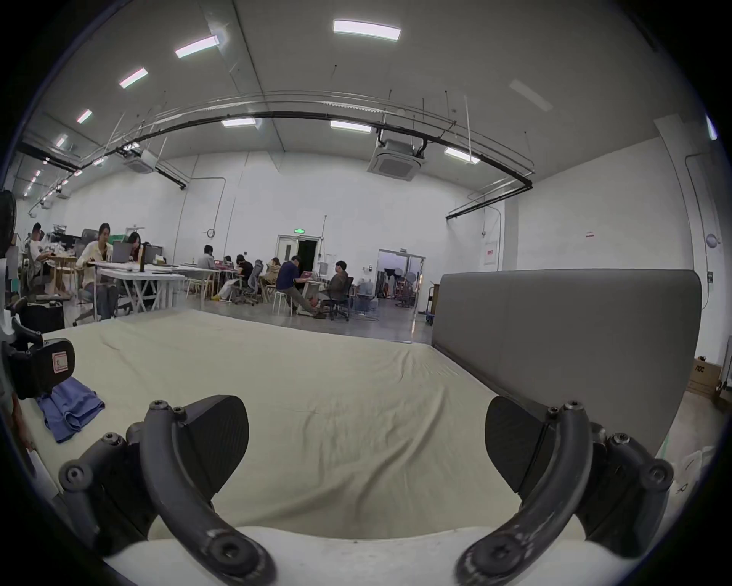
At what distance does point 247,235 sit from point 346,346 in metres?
7.009

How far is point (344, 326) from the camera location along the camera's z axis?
4.110 m

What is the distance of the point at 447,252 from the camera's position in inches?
297.59

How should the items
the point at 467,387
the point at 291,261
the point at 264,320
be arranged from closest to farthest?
the point at 467,387
the point at 264,320
the point at 291,261

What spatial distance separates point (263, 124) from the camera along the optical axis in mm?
4315

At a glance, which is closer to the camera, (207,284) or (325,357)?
(325,357)

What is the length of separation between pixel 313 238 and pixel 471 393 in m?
6.892

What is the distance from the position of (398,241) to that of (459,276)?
6373mm

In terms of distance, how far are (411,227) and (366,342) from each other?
22.147 ft

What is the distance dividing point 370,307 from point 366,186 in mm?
4222

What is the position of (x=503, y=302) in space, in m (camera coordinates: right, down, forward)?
(0.577, 0.040, 0.792)

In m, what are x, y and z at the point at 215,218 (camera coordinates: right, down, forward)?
(-5.382, -2.665, 6.275)

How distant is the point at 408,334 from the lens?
418.6 cm

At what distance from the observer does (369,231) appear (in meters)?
7.165

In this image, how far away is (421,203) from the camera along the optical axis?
732.5 centimetres

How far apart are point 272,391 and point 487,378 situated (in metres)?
0.849

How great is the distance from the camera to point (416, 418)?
54.9cm

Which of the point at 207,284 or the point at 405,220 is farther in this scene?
the point at 405,220

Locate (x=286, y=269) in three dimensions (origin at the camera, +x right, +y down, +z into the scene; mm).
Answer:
(-1550, -455, 4051)

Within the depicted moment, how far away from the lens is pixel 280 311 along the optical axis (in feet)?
14.526

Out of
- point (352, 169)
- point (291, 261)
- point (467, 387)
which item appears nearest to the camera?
point (467, 387)

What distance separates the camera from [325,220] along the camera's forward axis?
6.921 meters

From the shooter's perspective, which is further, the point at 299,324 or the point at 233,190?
the point at 233,190
